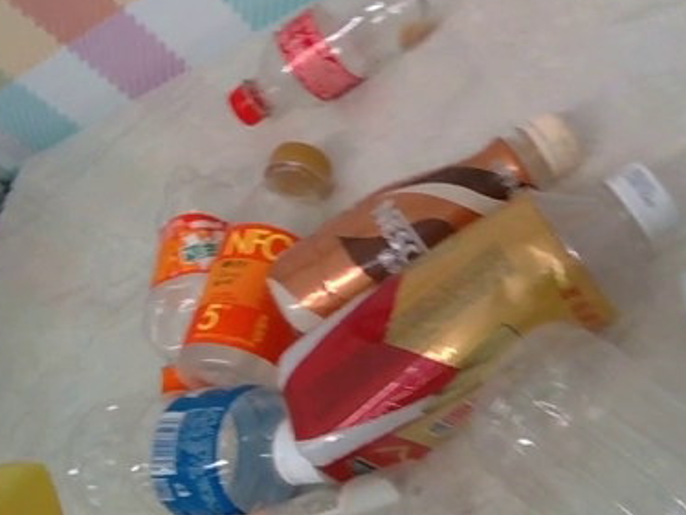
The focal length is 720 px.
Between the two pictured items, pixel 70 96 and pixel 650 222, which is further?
pixel 70 96

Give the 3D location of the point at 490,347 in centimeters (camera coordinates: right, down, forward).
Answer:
(5.9, 3.6, 28.6)

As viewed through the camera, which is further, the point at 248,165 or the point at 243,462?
the point at 248,165

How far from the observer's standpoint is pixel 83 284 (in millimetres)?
622

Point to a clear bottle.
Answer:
[631,488]

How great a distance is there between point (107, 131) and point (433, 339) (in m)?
0.565

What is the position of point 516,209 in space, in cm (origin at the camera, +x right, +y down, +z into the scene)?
(7.0, -1.9, 28.6)

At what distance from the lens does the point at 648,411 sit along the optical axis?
251mm

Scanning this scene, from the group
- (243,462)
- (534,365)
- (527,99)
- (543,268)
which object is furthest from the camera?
(527,99)

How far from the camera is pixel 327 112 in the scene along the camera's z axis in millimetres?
522

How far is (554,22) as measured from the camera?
1.375 ft

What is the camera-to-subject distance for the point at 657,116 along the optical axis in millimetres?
342

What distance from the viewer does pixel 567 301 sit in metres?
0.280

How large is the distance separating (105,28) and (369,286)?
485 millimetres

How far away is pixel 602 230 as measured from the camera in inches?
11.26

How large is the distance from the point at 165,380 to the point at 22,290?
31.9cm

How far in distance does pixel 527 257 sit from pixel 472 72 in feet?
0.670

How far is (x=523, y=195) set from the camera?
0.290 metres
